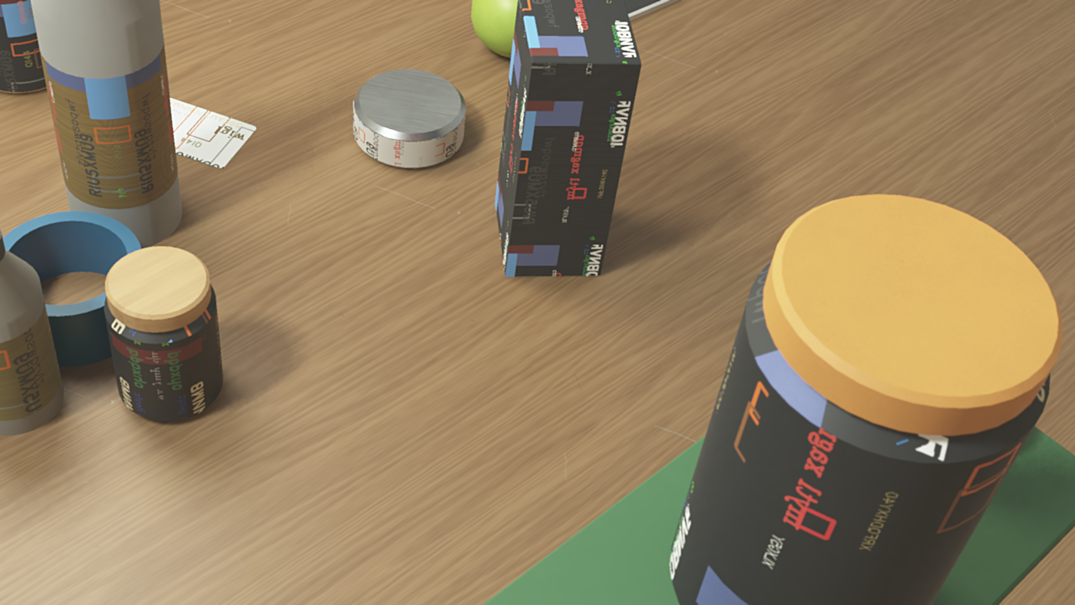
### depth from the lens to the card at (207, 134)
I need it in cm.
106.7 cm

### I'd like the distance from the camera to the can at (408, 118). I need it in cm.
105.1 cm

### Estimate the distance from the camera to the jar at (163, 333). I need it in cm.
82.1 cm

